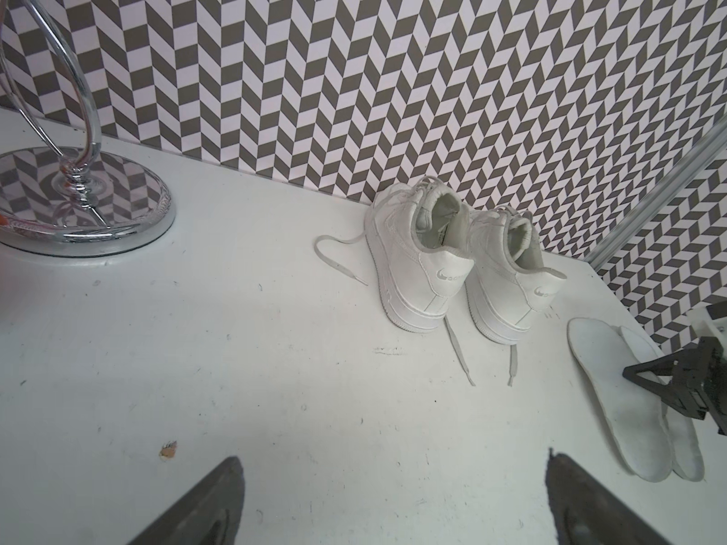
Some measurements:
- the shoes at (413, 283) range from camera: 13.5 in
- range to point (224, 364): 10.7 in
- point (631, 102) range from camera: 21.3 in
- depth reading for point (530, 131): 21.3 in
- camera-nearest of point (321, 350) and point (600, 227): point (321, 350)
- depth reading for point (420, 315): 14.0 in
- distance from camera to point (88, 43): 15.2 in
